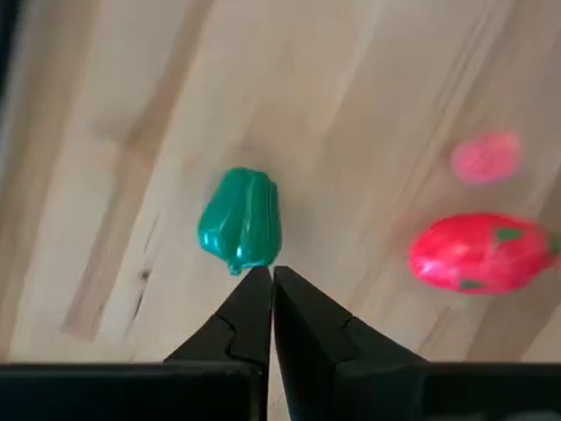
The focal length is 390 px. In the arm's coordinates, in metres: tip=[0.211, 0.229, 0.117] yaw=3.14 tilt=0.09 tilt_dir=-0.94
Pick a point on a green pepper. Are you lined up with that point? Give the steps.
Green pepper: at (239, 233)
Spot straight below the gripper: (271, 199)
Error right in the image: about -0.017 m
Error up in the image: about -0.015 m
Image right, in the arm's axes = (cos(yaw), sin(yaw)) = (cos(3.14), sin(3.14)) = (-1.000, 0.002)
Image up, in the arm's axes = (-sin(yaw), cos(yaw)) = (-0.002, -1.000)
Move = error right * image right + error up * image up = -0.017 * (-1.000, 0.002) + (-0.015) * (-0.002, -1.000) = (0.017, 0.015) m
New position = tip + move = (0.211, 0.229) + (0.017, 0.015) = (0.228, 0.244) m
Distance to move = sqrt(0.017^2 + 0.015^2) = 0.023 m
Lined up (within 0.02 m)? 0.023 >= 0.02, so no
